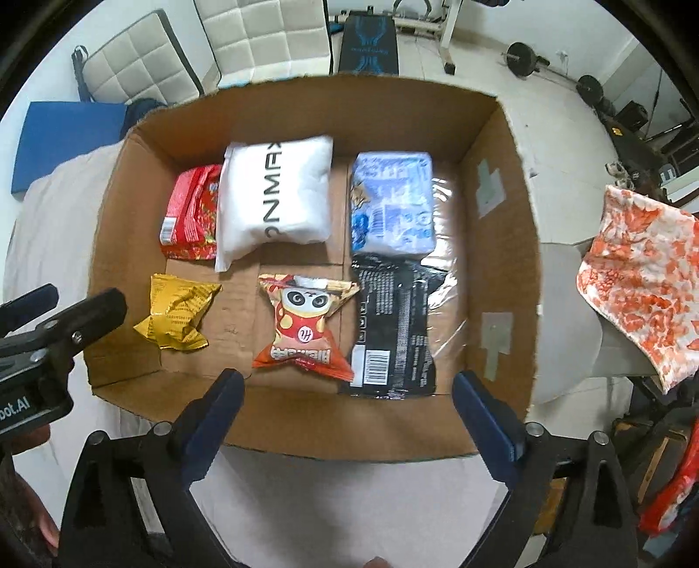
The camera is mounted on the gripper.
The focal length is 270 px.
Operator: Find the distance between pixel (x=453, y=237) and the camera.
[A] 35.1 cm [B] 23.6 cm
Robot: B
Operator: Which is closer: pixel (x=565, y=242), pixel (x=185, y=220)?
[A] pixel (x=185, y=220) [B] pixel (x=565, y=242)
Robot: A
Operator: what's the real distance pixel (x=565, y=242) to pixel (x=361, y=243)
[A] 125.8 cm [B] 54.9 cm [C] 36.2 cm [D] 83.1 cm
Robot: A
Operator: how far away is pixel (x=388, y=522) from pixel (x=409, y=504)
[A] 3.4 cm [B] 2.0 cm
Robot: A
